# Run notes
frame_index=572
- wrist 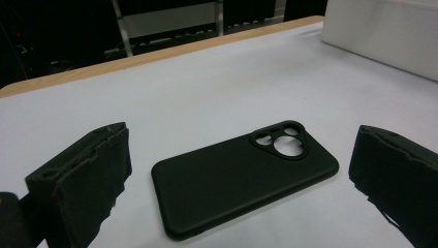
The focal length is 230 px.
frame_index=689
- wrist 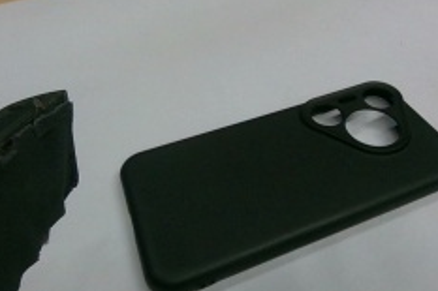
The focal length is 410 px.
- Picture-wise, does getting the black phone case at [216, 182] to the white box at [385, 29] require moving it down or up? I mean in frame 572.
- up
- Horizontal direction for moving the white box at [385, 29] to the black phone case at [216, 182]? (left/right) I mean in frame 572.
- left
